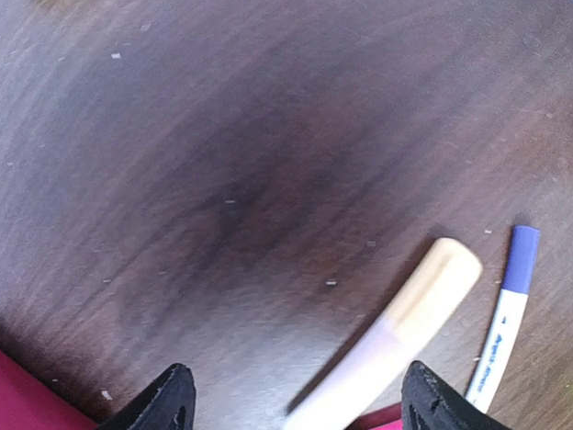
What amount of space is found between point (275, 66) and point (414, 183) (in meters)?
0.08

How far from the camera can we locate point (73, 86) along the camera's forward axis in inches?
5.60

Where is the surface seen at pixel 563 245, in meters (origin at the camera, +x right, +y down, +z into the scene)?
(0.142, 0.016, 0.115)

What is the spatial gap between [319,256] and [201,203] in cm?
5.6

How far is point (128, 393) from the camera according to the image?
0.14 m

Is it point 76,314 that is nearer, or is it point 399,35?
point 399,35

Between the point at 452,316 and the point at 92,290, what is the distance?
0.18 meters

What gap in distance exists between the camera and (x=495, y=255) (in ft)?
0.39

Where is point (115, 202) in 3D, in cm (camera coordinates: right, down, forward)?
(-8.6, -0.6, 14.0)

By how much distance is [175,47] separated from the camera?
134 mm

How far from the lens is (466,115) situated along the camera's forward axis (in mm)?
120

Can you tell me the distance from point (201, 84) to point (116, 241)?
8.7 centimetres

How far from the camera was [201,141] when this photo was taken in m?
0.13

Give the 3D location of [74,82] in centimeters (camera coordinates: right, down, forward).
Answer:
(-12.4, -7.8, 14.2)

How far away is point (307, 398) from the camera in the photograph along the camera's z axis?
12.7 centimetres

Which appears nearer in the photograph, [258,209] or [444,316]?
[444,316]

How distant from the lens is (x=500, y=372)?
0.363 ft

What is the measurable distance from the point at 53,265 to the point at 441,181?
0.21 m

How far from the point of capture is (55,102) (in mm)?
144

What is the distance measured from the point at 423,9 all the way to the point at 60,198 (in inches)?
8.57
